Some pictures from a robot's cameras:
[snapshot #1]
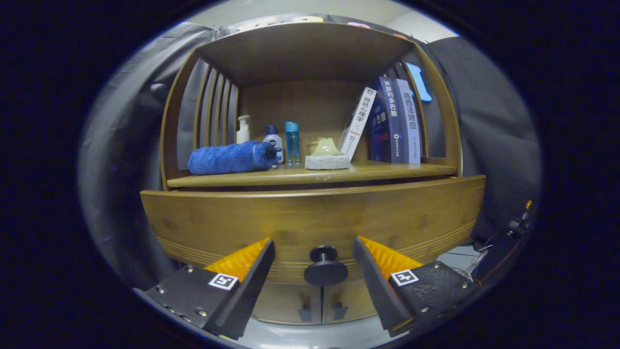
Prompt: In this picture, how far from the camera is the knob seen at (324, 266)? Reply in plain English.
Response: Its depth is about 119 millimetres.

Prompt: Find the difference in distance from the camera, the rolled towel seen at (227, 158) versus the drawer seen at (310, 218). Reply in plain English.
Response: It's 92 millimetres deeper.

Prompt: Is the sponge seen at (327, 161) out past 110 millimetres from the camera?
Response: yes

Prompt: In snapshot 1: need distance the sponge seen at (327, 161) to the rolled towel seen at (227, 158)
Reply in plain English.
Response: About 169 millimetres, straight-line.

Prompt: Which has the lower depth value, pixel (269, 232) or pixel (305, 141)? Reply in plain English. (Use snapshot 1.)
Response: I'd say pixel (269, 232).

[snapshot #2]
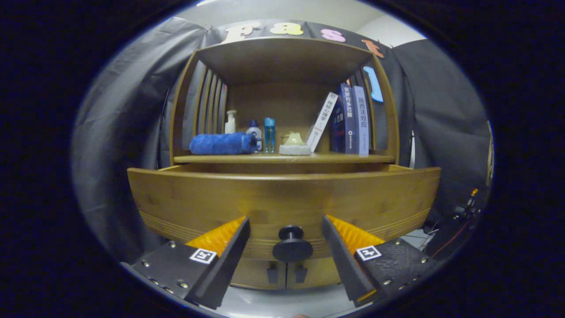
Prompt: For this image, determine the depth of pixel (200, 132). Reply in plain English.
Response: The camera is 389 millimetres from pixel (200, 132).

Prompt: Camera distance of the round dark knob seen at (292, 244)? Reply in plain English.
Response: I'd say 118 millimetres.

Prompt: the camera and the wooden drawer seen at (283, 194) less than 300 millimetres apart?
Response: yes

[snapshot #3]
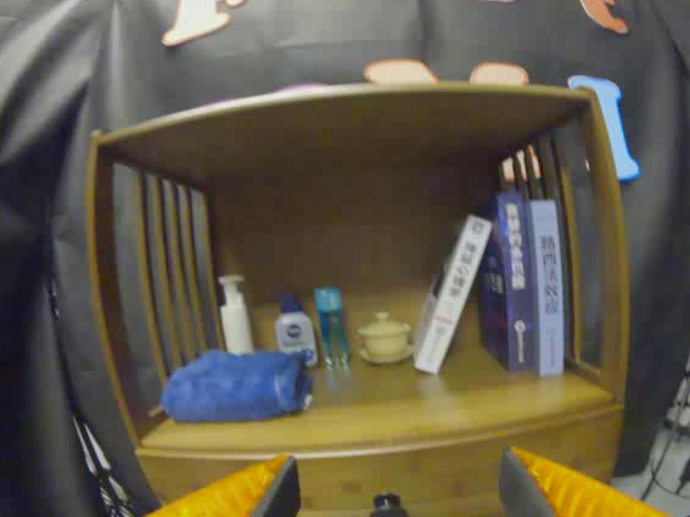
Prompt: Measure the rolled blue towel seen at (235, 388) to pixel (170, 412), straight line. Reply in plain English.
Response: The distance is about 93 millimetres.

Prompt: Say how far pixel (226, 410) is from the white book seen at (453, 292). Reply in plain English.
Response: roughly 336 millimetres

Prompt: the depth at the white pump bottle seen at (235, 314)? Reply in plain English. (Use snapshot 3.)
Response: I'd say 615 millimetres.

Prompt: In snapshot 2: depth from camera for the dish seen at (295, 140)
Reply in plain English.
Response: It's roughly 314 millimetres from the lens.

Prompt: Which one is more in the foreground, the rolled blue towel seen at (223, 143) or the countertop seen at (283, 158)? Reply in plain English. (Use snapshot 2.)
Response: The countertop, it seems.

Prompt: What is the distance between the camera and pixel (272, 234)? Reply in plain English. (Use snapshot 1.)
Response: 149 millimetres, roughly.

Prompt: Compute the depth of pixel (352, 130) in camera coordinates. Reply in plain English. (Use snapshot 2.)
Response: About 400 millimetres.

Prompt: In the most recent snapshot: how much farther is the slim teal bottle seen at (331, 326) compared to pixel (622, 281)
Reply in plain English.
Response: About 281 millimetres.

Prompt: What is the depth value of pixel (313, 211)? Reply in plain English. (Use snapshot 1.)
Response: Approximately 148 millimetres.

